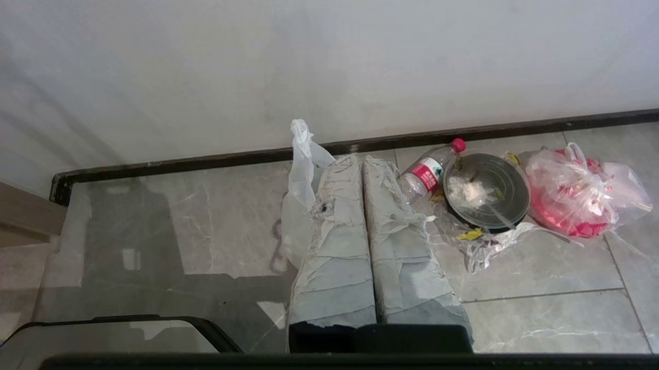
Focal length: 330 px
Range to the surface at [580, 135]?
The surface at [580, 135] lies at roughly 31.2 inches from the camera.
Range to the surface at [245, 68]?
The surface at [245, 68] lies at roughly 21.1 inches from the camera.
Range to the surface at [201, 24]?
The surface at [201, 24] lies at roughly 17.7 inches from the camera.
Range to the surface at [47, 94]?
The surface at [47, 94] lies at roughly 21.6 inches from the camera.
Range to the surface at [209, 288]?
The surface at [209, 288] lies at roughly 28.1 inches from the camera.
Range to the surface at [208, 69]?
The surface at [208, 69] lies at roughly 20.8 inches from the camera.
